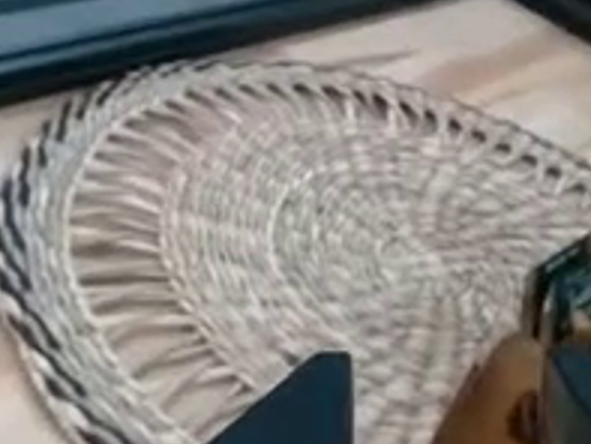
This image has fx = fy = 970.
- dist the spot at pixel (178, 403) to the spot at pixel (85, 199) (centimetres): 11.2
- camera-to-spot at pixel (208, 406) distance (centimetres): 33.2
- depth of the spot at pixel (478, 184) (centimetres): 51.2
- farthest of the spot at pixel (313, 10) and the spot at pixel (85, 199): spot at pixel (313, 10)
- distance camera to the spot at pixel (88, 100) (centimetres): 46.5
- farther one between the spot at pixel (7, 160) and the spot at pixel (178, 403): spot at pixel (7, 160)
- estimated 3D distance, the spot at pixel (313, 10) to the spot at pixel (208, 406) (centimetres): 35.3
